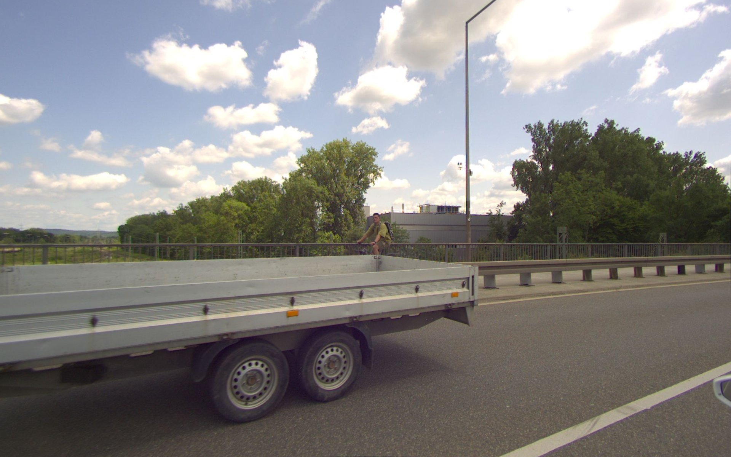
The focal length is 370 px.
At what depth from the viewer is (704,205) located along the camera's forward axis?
48848mm

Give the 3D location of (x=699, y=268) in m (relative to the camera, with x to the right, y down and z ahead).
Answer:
(12.79, 1.39, 14.47)

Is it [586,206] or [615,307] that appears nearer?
[615,307]

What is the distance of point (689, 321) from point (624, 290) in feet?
10.5

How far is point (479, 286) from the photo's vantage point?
4.05m

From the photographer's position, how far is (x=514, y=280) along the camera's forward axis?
4.33 m

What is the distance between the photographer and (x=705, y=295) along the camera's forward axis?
8.99 m

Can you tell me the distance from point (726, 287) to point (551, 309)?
7.27 metres

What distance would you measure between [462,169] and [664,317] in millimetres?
7422

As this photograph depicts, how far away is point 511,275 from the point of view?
14.2ft

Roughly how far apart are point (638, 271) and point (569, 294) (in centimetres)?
684

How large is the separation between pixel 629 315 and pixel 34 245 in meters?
10.8

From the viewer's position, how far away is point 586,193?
170 feet

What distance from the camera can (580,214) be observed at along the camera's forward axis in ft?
170

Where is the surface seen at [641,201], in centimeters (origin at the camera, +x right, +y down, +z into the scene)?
(3781, -397, 5187)

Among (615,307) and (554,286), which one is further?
(554,286)

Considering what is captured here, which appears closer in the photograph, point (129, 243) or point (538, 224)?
point (129, 243)

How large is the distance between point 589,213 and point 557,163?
30.7m

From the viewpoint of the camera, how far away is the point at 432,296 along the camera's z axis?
3614 millimetres

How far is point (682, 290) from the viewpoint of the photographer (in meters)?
9.72

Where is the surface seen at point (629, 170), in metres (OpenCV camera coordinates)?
(49.28, -11.07, 70.64)

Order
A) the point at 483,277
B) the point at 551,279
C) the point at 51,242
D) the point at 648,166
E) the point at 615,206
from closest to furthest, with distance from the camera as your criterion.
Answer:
1. the point at 483,277
2. the point at 51,242
3. the point at 551,279
4. the point at 615,206
5. the point at 648,166

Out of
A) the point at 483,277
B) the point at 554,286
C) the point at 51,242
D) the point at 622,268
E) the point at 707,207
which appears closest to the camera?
the point at 483,277
